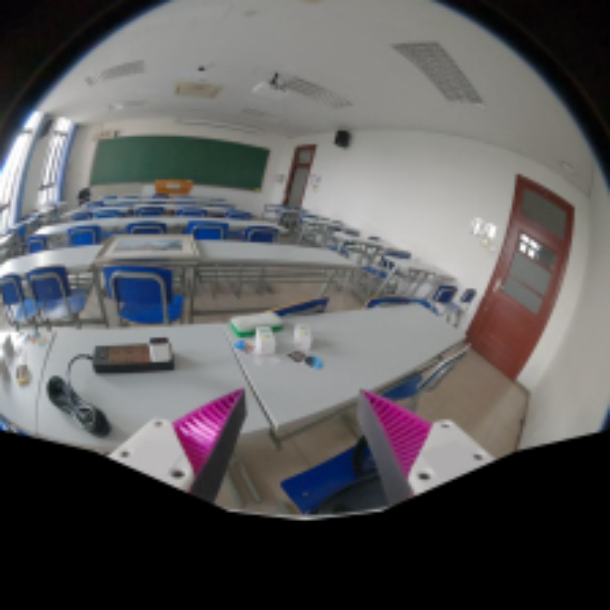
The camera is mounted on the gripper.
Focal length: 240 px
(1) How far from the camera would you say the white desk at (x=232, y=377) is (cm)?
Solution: The depth is 53.5 cm.
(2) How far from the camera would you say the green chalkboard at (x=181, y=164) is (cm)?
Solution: The depth is 502.6 cm.
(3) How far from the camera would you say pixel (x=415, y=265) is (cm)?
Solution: The depth is 303.4 cm.
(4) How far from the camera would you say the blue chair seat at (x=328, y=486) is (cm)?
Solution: The depth is 65.0 cm.
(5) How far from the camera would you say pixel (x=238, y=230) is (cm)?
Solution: The depth is 230.0 cm.
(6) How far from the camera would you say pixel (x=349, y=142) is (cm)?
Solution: The depth is 450.6 cm.
